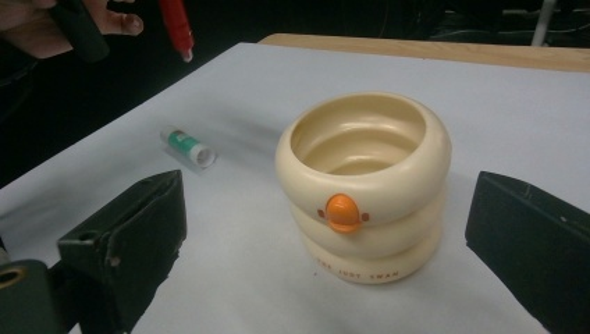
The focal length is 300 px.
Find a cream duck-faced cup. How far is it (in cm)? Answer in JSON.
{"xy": [363, 160], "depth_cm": 22.9}
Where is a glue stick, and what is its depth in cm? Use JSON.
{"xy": [182, 142], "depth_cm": 35.9}
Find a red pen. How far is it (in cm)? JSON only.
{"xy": [174, 17], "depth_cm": 16.7}
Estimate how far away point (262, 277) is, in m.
0.23
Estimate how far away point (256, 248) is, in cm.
25.2
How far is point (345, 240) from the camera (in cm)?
16.9
